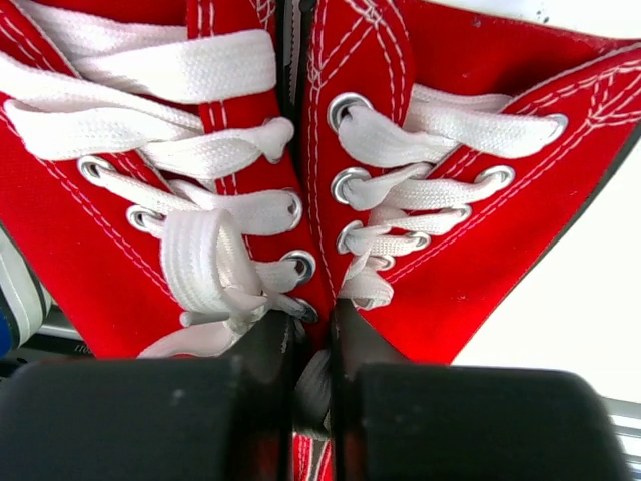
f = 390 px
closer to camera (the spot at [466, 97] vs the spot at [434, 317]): The spot at [466, 97].
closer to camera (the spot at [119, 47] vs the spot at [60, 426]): The spot at [60, 426].
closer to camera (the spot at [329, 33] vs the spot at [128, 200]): The spot at [329, 33].
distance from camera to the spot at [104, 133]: 3 inches.
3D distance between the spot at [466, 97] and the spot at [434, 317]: 3 inches.
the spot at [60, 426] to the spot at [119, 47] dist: 3 inches.
